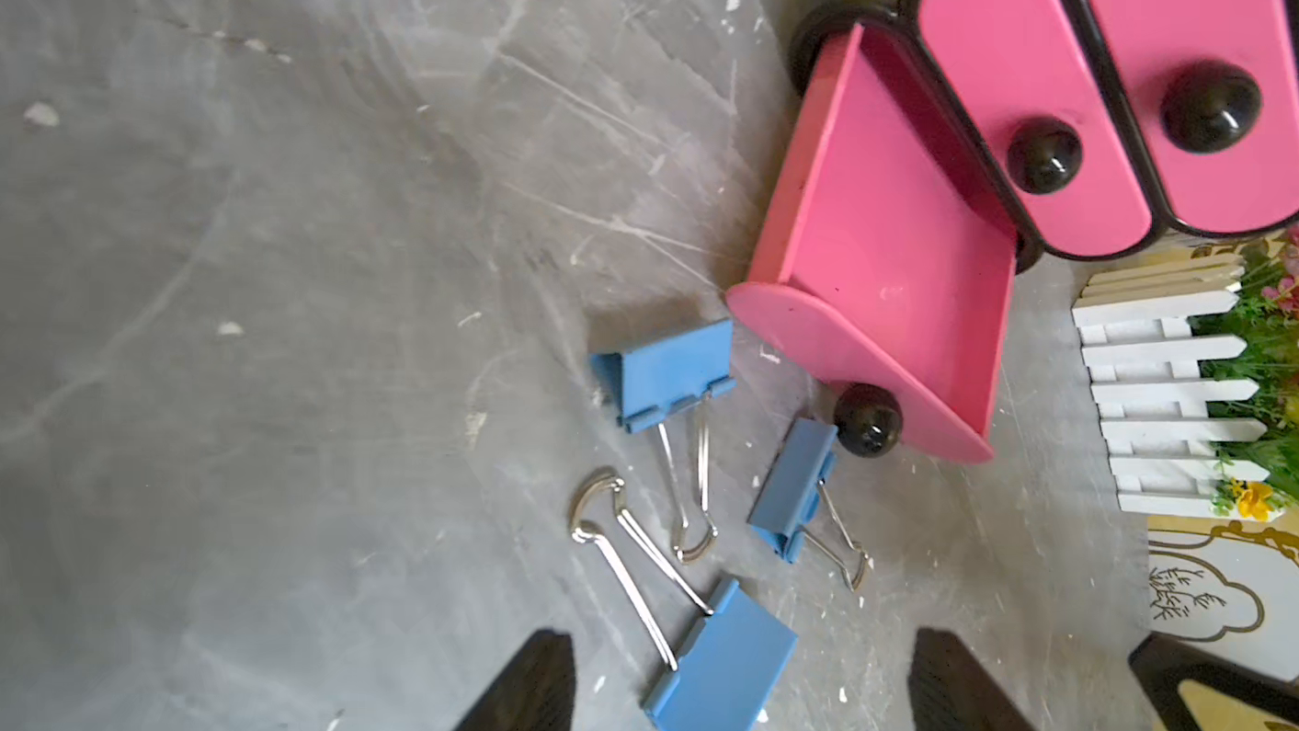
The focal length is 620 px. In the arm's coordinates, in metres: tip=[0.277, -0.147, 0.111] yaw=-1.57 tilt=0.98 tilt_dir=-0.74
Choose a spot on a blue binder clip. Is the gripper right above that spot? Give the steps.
Blue binder clip: at (707, 698)
Where the gripper would land: (458, 567)
Offset right in the picture ≈ 0.081 m
Offset up in the picture ≈ -0.047 m
Picture right, in the arm's axes = (cos(yaw), sin(yaw)) = (cos(-1.57), sin(-1.57)) = (0.001, -1.000)
Picture up, in the arm's axes = (-sin(yaw), cos(yaw)) = (1.000, 0.001)
Move = offset right · picture right + offset up · picture up = 0.081 · (0.001, -1.000) + (-0.047) · (1.000, 0.001) = (-0.047, -0.081) m
New position = tip + move = (0.277, -0.147) + (-0.047, -0.081) = (0.230, -0.228) m
Length of the move = √((-0.047)² + (-0.081)²) = 0.094 m
Lined up (within 0.02 m)? 0.094 ≥ 0.02, so no
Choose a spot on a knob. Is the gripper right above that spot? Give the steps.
Knob: at (1216, 97)
Where the gripper would land: (458, 567)
Offset right in the picture ≈ 0.192 m
Offset up in the picture ≈ 0.144 m
Picture right, in the arm's axes = (cos(yaw), sin(yaw)) = (cos(-1.57), sin(-1.57)) = (0.001, -1.000)
Picture up, in the arm's axes = (-sin(yaw), cos(yaw)) = (1.000, 0.001)
Move = offset right · picture right + offset up · picture up = 0.192 · (0.001, -1.000) + 0.144 · (1.000, 0.001) = (0.144, -0.192) m
New position = tip + move = (0.277, -0.147) + (0.144, -0.192) = (0.421, -0.339) m
Length of the move = √(0.144² + (-0.192)²) = 0.240 m
Lined up (within 0.02 m)? 0.240 ≥ 0.02, so no
